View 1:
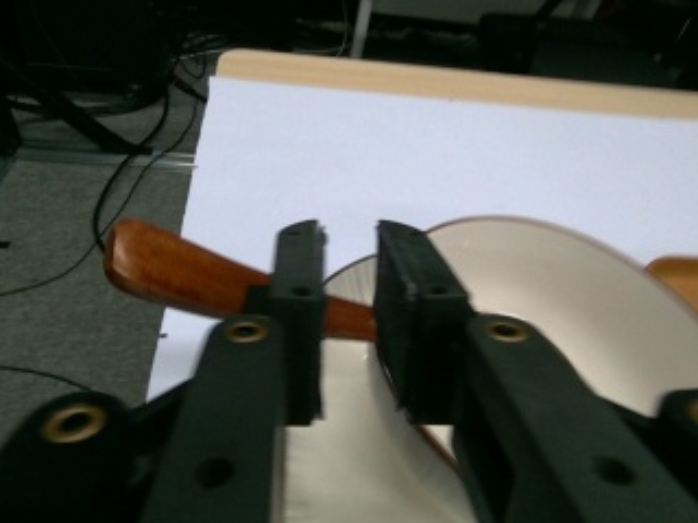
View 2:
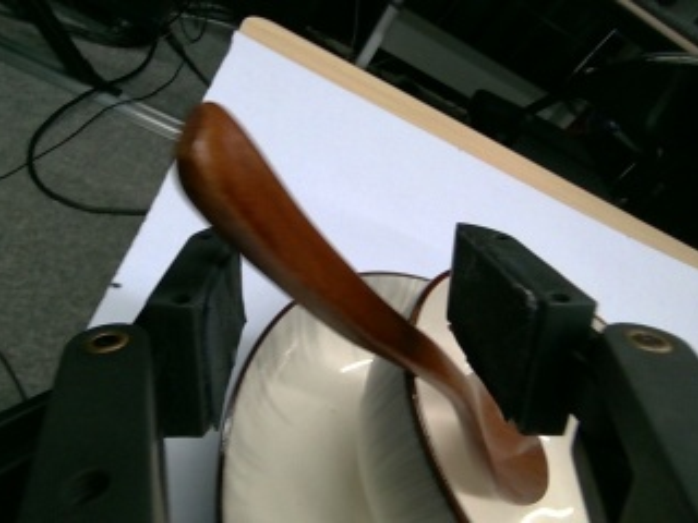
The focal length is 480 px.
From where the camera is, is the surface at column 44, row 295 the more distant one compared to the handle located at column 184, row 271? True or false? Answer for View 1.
true

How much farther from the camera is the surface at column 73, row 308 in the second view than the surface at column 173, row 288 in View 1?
73.0 centimetres

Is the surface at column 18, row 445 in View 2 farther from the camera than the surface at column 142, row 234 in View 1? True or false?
false

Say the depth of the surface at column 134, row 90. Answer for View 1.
146.0 centimetres

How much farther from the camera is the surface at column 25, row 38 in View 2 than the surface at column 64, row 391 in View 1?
33.6 centimetres

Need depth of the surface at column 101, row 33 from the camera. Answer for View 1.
129.0 centimetres

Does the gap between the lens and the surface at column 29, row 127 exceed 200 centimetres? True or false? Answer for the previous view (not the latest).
false

